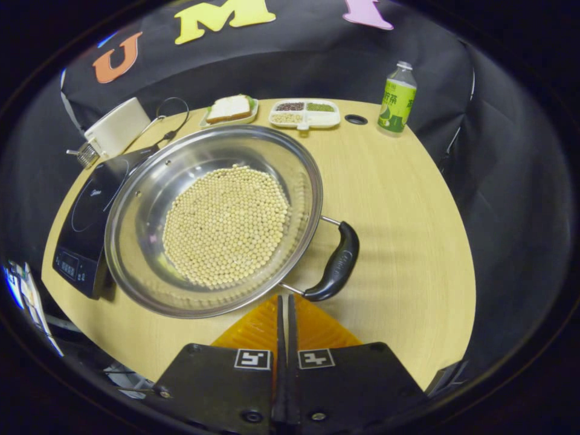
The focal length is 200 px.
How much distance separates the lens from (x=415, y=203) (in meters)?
0.258

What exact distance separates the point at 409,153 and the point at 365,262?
0.281 m

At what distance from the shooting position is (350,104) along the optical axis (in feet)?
1.495

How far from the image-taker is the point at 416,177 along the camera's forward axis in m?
0.288

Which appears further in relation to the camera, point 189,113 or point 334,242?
point 189,113

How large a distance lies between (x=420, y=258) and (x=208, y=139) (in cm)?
34.6

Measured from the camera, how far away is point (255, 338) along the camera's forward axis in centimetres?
8.4

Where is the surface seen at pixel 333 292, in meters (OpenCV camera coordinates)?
(0.035, 0.067, 0.140)

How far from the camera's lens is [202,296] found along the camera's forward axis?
0.166 m

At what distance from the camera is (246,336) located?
84mm

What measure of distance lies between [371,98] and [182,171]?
701 millimetres

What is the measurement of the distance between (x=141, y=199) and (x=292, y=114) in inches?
14.77

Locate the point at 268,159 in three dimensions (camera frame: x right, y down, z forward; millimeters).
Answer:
(-27, -85, 237)

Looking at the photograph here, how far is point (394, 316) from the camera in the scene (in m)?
0.175

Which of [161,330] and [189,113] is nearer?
[161,330]

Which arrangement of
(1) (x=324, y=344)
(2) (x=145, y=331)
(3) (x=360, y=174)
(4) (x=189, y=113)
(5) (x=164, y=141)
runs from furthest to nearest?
(4) (x=189, y=113) > (5) (x=164, y=141) > (3) (x=360, y=174) > (2) (x=145, y=331) > (1) (x=324, y=344)

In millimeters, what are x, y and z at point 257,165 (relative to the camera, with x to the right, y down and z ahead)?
(-43, -79, 249)

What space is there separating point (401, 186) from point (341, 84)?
20.88 inches

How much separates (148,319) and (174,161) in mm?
263

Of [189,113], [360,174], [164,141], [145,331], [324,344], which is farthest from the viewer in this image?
[189,113]

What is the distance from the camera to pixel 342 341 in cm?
7.9

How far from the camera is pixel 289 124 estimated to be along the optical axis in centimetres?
36.4
